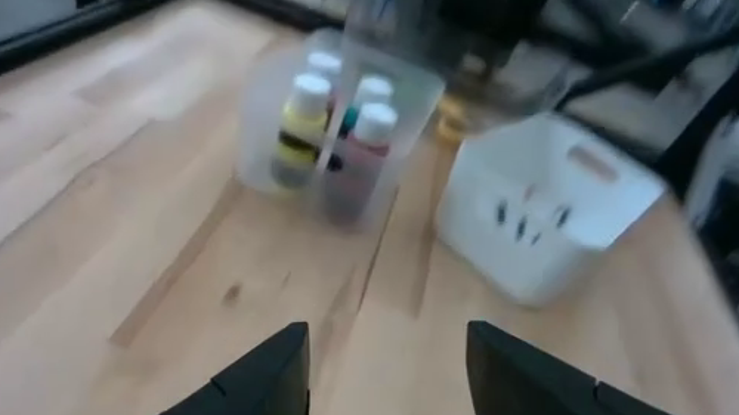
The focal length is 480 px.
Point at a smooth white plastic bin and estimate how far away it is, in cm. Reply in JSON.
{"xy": [537, 170], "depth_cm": 51.9}
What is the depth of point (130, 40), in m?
0.526
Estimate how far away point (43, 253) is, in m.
0.300
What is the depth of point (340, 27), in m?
0.700
